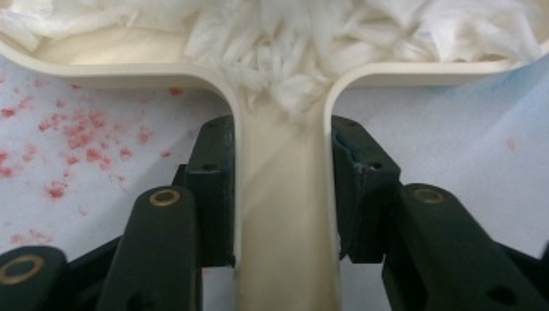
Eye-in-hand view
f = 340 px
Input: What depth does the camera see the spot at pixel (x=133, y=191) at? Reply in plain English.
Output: The spot at pixel (x=133, y=191) appears at a camera distance of 108 millimetres.
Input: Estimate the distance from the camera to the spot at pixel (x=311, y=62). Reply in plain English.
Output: From the viewpoint of this photo, the spot at pixel (x=311, y=62) is 104 millimetres away.
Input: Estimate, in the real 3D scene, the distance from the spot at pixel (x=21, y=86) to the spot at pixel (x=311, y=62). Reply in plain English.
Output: The estimated distance from the spot at pixel (x=311, y=62) to the spot at pixel (x=21, y=86) is 95 millimetres.
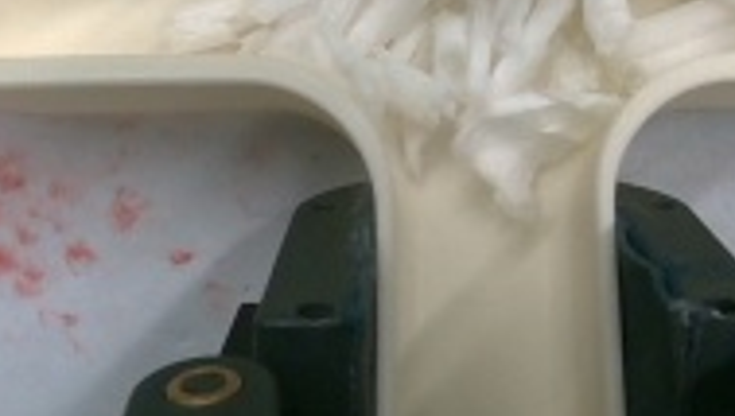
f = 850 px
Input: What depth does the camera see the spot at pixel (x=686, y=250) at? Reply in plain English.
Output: The spot at pixel (x=686, y=250) appears at a camera distance of 77 millimetres.
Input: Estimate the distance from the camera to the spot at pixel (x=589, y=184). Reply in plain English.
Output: From the viewpoint of this photo, the spot at pixel (x=589, y=184) is 90 millimetres away.
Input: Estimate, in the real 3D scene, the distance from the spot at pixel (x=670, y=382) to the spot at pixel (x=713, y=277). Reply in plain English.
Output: The estimated distance from the spot at pixel (x=713, y=277) to the spot at pixel (x=670, y=382) is 10 millimetres.
